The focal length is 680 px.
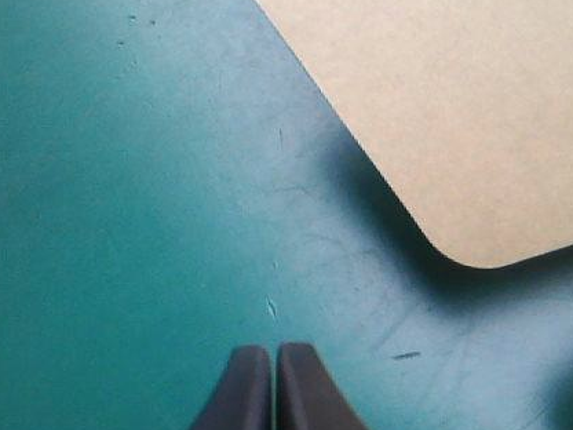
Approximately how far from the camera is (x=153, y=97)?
11.37 inches

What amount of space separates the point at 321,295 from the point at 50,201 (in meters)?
0.120

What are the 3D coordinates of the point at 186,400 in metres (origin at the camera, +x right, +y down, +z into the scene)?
(-0.036, 0.067, 0.246)

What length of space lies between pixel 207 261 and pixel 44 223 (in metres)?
0.072

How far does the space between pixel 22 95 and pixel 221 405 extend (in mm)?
245

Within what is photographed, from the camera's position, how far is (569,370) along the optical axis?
22.9 centimetres

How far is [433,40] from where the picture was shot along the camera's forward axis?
0.206 m

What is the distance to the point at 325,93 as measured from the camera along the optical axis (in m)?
0.207

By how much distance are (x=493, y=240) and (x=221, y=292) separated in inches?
4.11

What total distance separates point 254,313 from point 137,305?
0.046m

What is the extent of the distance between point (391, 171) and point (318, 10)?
0.177 feet

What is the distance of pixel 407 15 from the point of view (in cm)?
20.6

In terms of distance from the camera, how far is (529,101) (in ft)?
0.664

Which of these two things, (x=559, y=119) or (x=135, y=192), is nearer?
(x=559, y=119)

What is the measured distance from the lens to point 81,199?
279mm

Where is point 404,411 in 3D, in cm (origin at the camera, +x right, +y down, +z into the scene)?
(4.0, 6.7, 23.3)

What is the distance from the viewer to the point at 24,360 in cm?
26.1

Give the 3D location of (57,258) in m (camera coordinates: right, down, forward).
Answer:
(-0.092, 0.017, 0.272)

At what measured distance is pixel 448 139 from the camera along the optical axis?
0.204 m
